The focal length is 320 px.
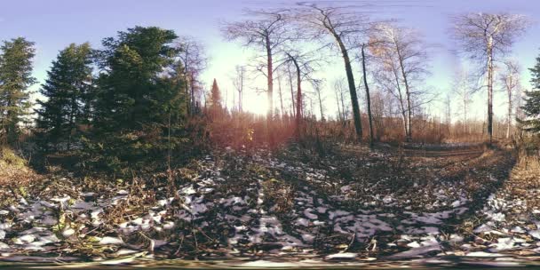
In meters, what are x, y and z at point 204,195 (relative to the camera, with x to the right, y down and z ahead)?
(-1.17, 1.09, 5.67)

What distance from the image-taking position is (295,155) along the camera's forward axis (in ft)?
27.6

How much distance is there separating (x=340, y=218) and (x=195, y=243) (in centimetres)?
226

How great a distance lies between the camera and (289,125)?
32.4ft

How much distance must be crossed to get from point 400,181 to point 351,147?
113 inches

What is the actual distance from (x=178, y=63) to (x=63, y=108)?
4902 mm

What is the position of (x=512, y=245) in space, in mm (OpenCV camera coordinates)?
(3057, 1397, 3986)

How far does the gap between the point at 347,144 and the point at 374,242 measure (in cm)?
592

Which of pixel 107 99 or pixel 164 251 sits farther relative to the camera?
pixel 107 99

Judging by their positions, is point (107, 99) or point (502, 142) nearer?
point (107, 99)

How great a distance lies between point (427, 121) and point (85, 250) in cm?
1321

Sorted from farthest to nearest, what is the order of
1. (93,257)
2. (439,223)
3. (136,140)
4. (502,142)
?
(502,142), (136,140), (439,223), (93,257)

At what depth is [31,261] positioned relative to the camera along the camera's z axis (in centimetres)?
330

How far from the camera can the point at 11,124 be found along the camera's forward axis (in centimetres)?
1126

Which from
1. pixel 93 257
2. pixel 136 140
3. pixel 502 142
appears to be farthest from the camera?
pixel 502 142

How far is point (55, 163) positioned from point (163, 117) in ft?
10.5

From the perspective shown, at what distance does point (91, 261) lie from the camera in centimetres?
336

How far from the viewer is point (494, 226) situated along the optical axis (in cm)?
463

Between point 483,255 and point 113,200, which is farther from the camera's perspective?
point 113,200

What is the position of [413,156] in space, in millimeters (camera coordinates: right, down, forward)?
(3817, 579, 8398)

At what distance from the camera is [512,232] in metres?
4.42

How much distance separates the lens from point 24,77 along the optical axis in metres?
12.2

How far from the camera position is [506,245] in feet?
13.0
